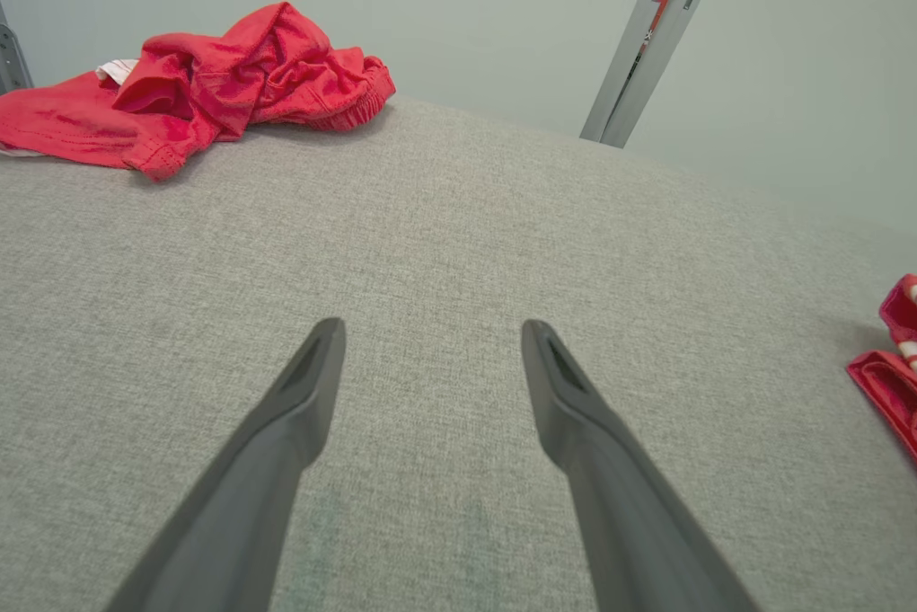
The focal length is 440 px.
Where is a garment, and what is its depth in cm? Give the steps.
Location: (210, 84)
Edge pixels: (4, 149), (362, 53)
Span in the image = √((362 − 4)² + (149 − 53)²) = 371 px
Physical span ≈ 22.5 cm
Distance = focal length × physical span / span in the image = 440 × 22.5 / 371 = 26.7 cm
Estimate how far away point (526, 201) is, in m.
0.280
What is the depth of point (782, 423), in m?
0.191
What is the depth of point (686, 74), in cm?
62.2
